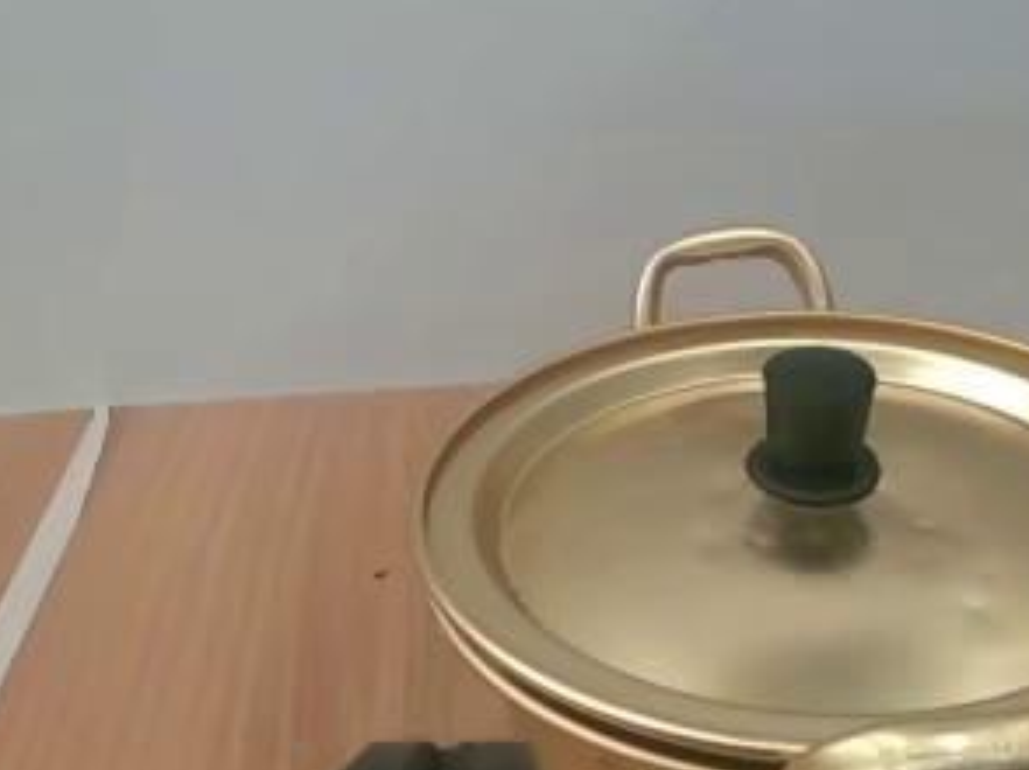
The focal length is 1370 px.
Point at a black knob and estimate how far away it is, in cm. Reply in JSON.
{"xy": [817, 463], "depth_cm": 27.6}
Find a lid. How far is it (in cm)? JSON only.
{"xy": [932, 523], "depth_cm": 27.2}
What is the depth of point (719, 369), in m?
0.34
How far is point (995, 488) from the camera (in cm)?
28.4
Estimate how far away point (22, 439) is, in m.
0.48
